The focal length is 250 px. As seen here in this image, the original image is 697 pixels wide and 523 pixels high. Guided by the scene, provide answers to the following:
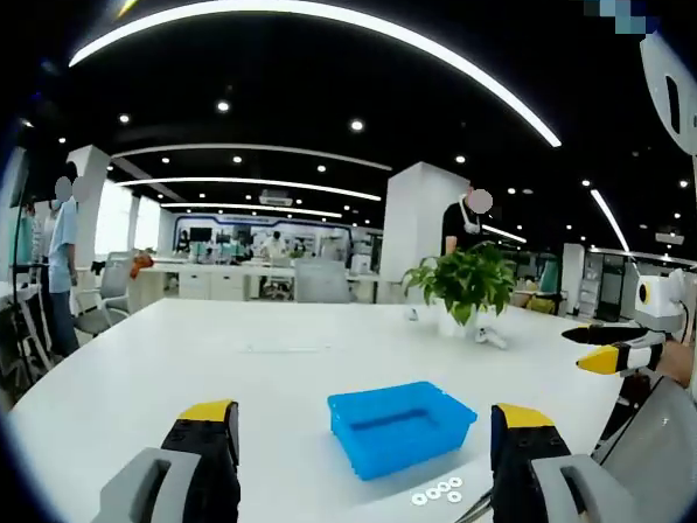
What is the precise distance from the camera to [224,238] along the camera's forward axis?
5.089 m

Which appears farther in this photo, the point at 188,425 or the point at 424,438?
the point at 424,438

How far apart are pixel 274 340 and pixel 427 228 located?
9.347 ft

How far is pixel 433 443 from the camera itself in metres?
0.213

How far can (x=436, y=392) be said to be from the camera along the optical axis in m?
0.315

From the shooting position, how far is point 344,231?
5284 mm

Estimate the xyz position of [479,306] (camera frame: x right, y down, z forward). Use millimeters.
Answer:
(407, 134, 681)

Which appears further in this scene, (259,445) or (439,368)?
(439,368)

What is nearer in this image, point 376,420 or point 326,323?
point 376,420

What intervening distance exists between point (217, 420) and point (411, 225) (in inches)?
129.15

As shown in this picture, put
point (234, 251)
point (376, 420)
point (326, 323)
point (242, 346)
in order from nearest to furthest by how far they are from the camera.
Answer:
point (376, 420) < point (242, 346) < point (326, 323) < point (234, 251)

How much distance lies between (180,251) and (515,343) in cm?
602.0

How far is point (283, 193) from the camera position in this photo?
510.9cm

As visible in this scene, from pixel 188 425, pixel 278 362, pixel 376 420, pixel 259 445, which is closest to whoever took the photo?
pixel 188 425

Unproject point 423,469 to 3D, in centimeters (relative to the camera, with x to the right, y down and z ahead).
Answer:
(8.3, 24.0, 20.0)

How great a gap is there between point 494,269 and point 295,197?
16.513 feet

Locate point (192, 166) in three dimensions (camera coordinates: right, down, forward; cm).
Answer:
(-302.9, -189.9, 380.8)

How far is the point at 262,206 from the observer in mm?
5162

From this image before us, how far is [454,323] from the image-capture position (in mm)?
757

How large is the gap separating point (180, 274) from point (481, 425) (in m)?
2.852

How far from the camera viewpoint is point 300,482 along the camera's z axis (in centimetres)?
17.7

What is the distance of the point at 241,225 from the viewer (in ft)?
16.836

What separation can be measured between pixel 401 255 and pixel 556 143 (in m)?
2.426
